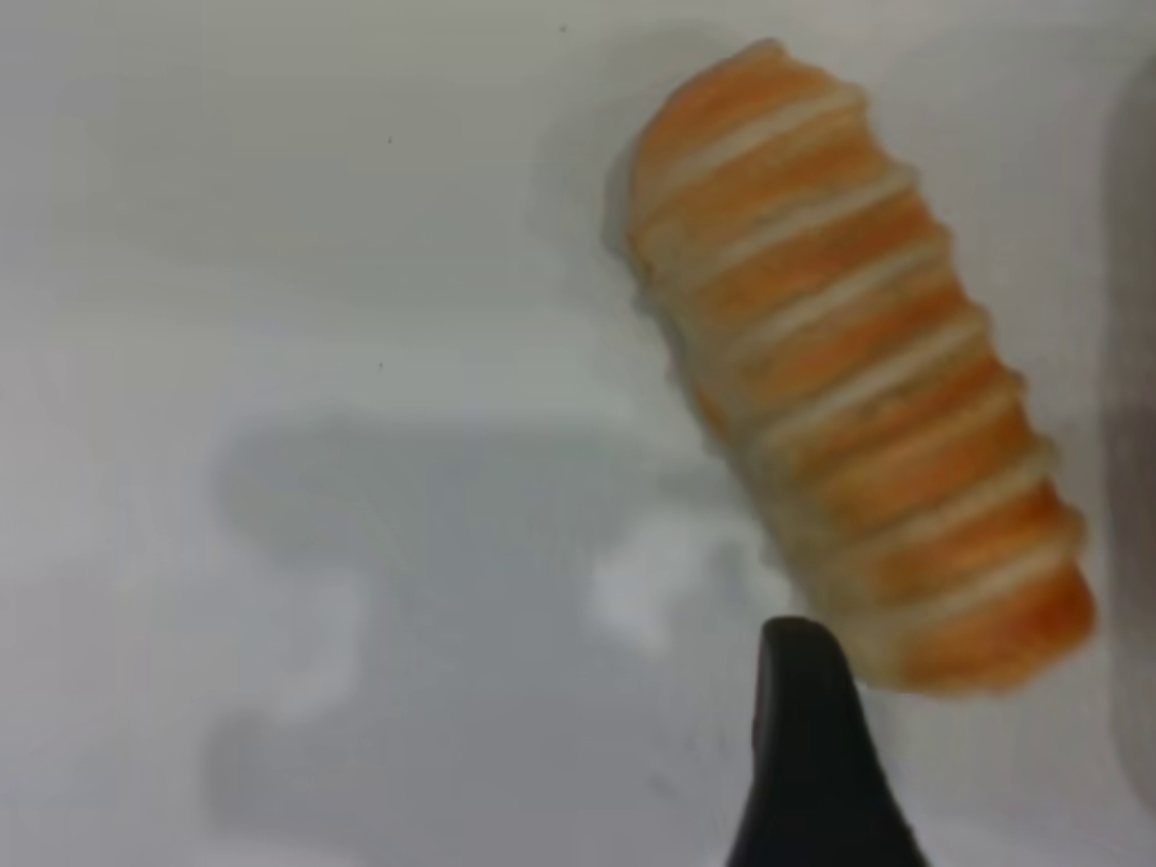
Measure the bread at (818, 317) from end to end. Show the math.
Real size ≈ 14.3 cm
Edges: (695, 79), (1009, 687)
Size in pixels = sqrt((1009 - 695)^2 + (687 - 79)^2) = 684 px
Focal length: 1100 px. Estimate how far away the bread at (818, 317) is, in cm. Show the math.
Distance from the camera = focal length * real size / size in pixels = 1100 * 14.3 / 684 = 23.0 cm
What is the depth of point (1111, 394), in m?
0.276
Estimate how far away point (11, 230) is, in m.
0.242
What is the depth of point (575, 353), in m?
0.258
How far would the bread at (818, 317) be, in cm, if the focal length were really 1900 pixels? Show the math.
Distance from the camera = focal length * real size / size in pixels = 1900 * 14.3 / 684 = 39.7 cm
